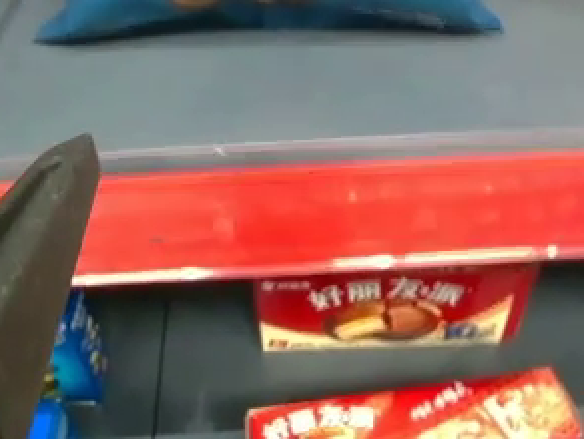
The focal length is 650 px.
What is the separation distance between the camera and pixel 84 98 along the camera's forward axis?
27.1 cm

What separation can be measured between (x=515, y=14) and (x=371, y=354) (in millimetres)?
439

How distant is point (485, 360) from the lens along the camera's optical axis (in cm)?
67.5

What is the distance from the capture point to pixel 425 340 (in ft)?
2.236

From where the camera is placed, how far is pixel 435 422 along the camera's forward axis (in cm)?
50.9

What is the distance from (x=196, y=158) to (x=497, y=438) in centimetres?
36.8

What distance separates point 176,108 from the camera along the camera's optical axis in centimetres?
26.4

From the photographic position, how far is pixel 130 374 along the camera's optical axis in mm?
671

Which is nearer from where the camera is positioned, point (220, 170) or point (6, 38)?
point (220, 170)

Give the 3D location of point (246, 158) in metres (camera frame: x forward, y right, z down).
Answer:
(0.245, -0.017, -0.023)

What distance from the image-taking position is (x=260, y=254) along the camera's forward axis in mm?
249

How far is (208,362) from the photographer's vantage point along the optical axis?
67.9cm

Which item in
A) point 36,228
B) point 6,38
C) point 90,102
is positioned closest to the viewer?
point 36,228

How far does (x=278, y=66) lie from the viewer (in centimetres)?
28.5

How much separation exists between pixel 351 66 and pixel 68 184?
0.195m

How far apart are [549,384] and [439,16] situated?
0.353m

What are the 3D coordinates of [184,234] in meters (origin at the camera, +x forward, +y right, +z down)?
(0.244, -0.040, 0.005)

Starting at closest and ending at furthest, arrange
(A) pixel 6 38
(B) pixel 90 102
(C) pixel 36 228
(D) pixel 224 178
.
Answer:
(C) pixel 36 228, (D) pixel 224 178, (B) pixel 90 102, (A) pixel 6 38

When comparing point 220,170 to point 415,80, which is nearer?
point 220,170

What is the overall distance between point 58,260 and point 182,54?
0.205 meters

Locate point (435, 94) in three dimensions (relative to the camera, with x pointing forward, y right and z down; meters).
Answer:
(0.266, 0.059, -0.052)

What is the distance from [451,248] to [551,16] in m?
0.139

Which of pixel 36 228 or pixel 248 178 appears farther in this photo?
pixel 248 178
